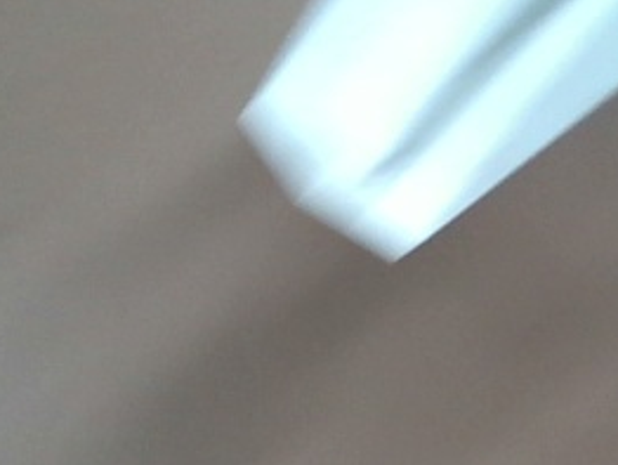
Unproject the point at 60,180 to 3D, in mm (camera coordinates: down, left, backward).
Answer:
(-31, 159, -621)

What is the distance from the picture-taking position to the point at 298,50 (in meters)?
0.246

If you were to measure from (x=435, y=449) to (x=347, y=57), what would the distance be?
44.0 centimetres

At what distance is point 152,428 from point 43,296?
110 millimetres

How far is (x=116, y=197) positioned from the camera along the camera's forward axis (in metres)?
0.622

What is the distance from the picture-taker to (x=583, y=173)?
2.109 feet

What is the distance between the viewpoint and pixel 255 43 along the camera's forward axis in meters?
0.636

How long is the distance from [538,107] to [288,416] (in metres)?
0.435

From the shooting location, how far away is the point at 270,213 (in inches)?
24.68

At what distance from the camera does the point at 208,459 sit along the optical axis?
0.611m

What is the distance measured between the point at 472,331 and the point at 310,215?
5.42 inches

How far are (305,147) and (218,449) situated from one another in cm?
40.5

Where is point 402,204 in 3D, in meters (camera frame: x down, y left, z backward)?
(-0.007, -0.024, -0.234)

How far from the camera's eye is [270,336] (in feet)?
2.034

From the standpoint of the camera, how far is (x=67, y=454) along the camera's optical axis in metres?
0.606

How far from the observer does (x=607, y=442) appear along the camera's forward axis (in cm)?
62.7

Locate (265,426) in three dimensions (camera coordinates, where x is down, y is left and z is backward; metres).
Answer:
(0.131, 0.029, -0.615)
